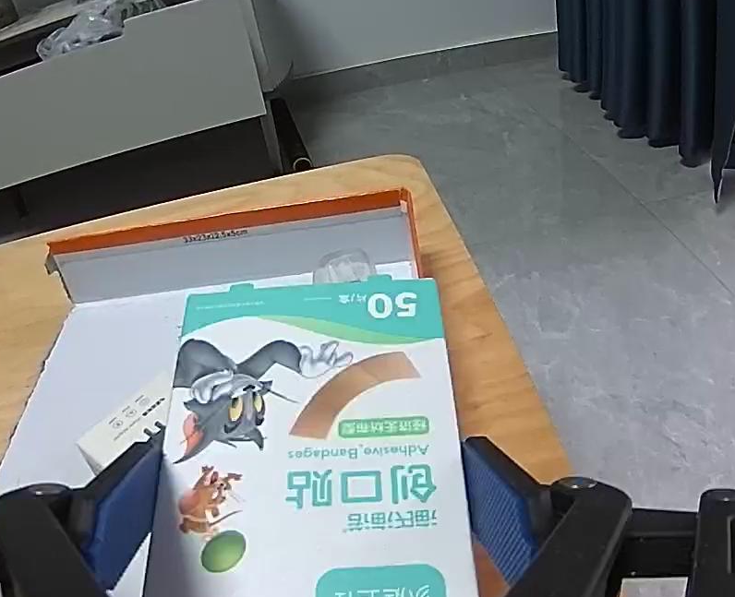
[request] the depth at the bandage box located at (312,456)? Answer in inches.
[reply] 5.5in
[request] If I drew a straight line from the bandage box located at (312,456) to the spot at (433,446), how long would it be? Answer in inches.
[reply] 1.0in
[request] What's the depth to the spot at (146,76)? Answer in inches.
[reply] 42.8in
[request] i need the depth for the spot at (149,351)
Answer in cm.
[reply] 37.7cm
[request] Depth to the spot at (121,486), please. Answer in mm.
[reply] 113mm
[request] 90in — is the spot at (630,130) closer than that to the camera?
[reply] Yes
